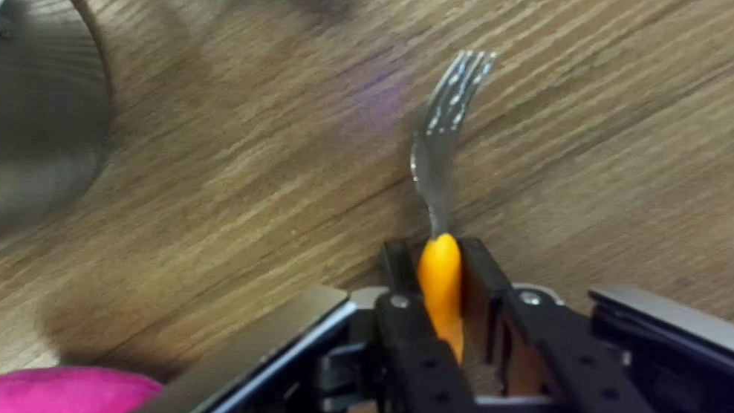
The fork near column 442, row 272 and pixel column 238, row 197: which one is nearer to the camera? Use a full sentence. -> Of the two, the fork near column 442, row 272 and pixel column 238, row 197, the one nearest the camera is the fork near column 442, row 272.
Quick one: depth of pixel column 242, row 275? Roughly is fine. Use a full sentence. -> Measured from the camera, pixel column 242, row 275 is 19 centimeters away.
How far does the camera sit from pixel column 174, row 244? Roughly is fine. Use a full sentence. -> The estimated depth of pixel column 174, row 244 from the camera is 18 centimeters.
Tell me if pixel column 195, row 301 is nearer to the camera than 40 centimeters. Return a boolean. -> true
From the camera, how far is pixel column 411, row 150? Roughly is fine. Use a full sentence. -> The camera is separated from pixel column 411, row 150 by 17 centimeters.
